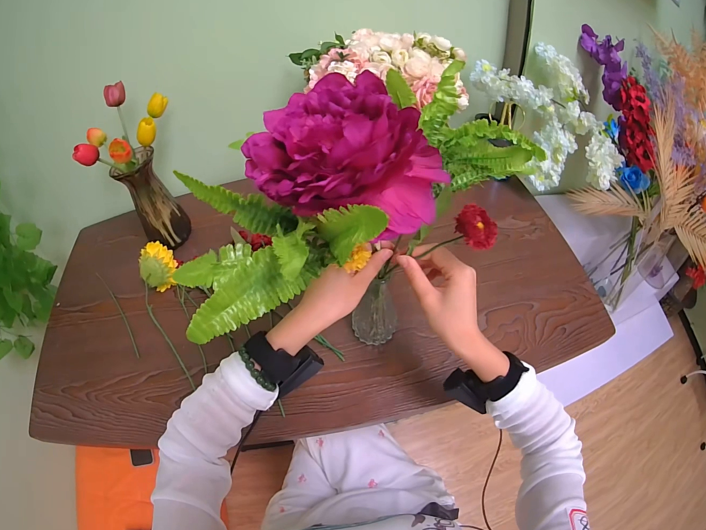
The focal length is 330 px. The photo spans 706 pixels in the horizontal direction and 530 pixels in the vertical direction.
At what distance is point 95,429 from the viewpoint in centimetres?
37.7

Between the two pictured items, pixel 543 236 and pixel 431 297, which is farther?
pixel 543 236

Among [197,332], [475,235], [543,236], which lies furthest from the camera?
[543,236]

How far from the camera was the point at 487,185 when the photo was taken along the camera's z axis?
2.580 feet

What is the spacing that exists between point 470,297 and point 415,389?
0.639 ft

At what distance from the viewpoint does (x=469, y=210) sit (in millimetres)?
283

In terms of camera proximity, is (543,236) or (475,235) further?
(543,236)

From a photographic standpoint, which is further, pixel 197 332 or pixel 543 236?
pixel 543 236

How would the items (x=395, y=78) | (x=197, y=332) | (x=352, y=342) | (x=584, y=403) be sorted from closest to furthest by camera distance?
(x=197, y=332), (x=395, y=78), (x=352, y=342), (x=584, y=403)

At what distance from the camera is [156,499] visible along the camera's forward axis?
0.706ft

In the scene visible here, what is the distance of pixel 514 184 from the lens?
0.747 metres

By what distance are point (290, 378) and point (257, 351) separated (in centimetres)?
6.1

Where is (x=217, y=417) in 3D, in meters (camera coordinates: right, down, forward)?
(-0.132, 0.153, 0.283)

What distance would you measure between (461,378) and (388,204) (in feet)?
0.766

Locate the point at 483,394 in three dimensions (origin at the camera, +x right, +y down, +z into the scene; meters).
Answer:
(0.158, 0.149, 0.345)

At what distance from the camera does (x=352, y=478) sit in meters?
0.495

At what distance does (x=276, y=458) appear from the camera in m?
0.990

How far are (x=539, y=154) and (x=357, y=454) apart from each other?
0.533 metres

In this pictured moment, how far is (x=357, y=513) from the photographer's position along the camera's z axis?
1.339 feet

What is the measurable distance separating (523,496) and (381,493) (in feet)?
0.842

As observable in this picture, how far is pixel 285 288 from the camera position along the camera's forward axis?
0.804ft

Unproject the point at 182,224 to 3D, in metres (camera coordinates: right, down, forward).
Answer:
(-0.347, -0.087, 0.606)

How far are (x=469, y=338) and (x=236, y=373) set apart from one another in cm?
23.8
